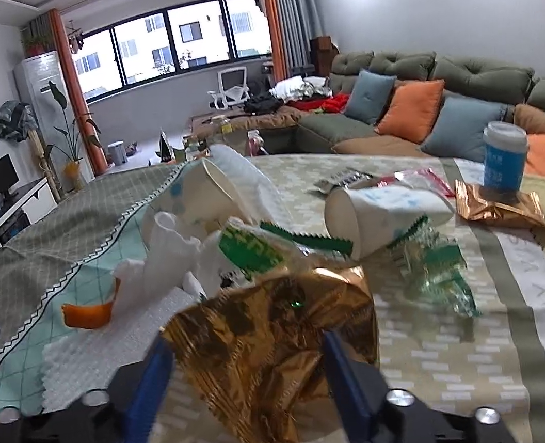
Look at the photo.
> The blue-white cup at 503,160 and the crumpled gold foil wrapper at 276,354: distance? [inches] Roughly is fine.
12
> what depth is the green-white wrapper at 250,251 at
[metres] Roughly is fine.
0.15
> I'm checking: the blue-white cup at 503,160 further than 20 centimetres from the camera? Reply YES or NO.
YES.
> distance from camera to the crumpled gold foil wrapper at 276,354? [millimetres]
125
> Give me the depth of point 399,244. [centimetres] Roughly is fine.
20
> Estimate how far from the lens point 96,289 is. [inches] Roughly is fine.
9
